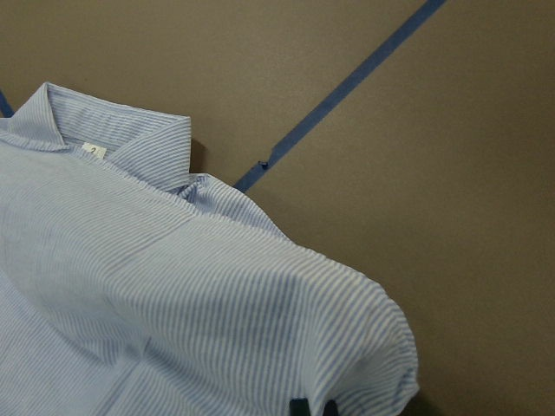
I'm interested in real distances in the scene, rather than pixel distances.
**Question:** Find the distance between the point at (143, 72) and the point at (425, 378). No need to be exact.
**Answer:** 30 centimetres

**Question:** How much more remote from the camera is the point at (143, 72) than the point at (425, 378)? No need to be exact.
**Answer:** 13 centimetres

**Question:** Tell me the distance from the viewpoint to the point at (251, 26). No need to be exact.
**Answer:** 31 centimetres

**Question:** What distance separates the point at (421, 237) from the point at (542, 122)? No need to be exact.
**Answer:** 9 centimetres

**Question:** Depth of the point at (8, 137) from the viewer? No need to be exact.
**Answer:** 30 centimetres

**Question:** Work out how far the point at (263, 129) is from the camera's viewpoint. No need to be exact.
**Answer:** 27 centimetres

